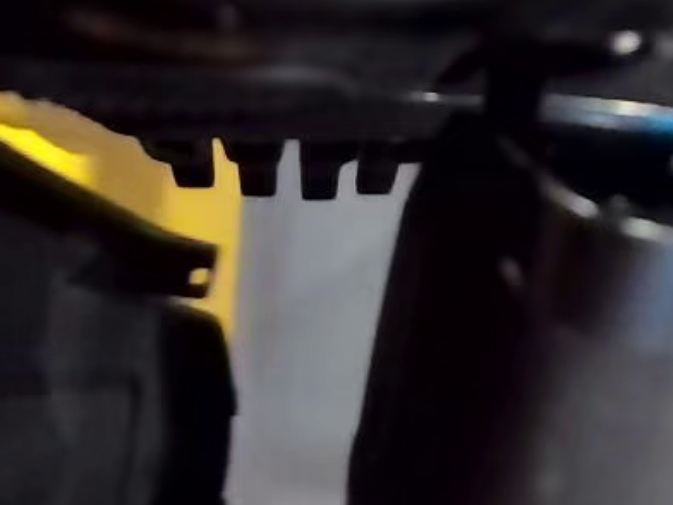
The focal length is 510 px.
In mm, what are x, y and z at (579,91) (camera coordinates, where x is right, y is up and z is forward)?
(26, 18, 58)

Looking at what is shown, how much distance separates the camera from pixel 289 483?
2.390 feet

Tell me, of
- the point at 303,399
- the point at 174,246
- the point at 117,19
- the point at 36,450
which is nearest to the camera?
the point at 117,19

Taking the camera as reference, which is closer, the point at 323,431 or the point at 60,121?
the point at 60,121

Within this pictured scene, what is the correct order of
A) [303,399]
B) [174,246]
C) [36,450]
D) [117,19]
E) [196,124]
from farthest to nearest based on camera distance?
[303,399]
[174,246]
[36,450]
[196,124]
[117,19]

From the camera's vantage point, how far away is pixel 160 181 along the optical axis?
8.39 inches

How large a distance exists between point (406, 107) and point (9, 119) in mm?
112

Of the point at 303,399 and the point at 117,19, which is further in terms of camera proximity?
the point at 303,399

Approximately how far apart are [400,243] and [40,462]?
10.1 cm

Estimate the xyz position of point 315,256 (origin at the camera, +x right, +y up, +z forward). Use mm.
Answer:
(-30, -6, 673)

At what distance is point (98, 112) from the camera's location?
0.064m

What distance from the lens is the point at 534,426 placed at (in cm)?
5.2

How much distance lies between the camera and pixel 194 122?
0.070 meters

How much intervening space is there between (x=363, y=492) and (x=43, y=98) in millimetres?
69

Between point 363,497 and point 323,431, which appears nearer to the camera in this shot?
point 363,497

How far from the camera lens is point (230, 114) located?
66 millimetres

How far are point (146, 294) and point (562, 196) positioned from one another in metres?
0.128

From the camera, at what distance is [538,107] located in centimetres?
5.8

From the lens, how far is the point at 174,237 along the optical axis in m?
0.177

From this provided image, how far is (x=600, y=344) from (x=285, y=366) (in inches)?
26.63

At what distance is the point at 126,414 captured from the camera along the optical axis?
0.144 meters

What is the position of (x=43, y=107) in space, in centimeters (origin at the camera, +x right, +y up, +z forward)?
(-7.9, 3.9, 13.0)

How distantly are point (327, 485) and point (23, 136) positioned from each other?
696mm
